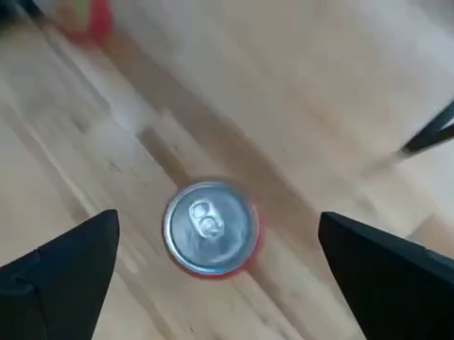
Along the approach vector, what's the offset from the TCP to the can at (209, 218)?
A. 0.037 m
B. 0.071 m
B. 0.071 m

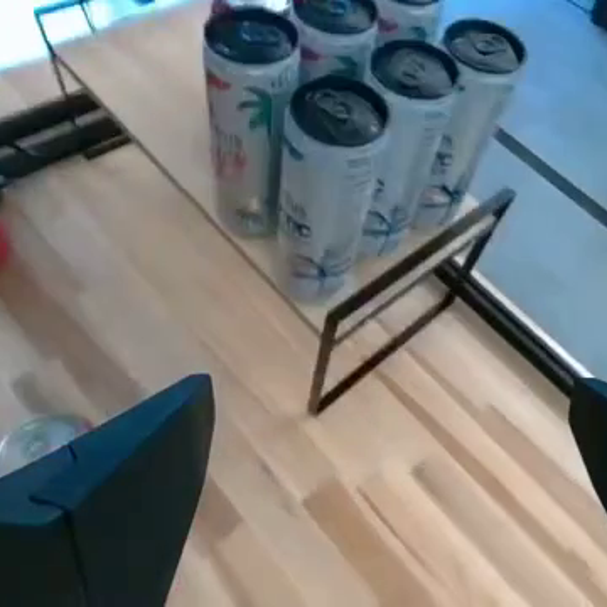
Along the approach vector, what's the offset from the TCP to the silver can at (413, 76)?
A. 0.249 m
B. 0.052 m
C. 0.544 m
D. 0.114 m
A. 0.249 m

